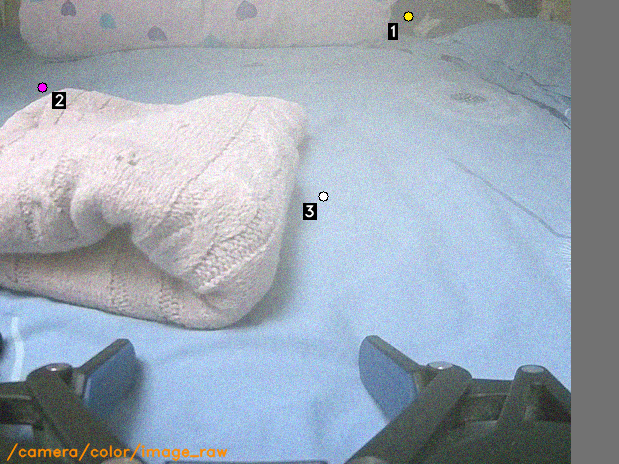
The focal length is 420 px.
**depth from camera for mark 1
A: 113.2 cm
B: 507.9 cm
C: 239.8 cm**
A

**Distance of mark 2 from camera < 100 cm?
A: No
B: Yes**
B

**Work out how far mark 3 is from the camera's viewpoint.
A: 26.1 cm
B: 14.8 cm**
A

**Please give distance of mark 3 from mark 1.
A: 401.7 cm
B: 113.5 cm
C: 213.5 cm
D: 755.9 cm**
B

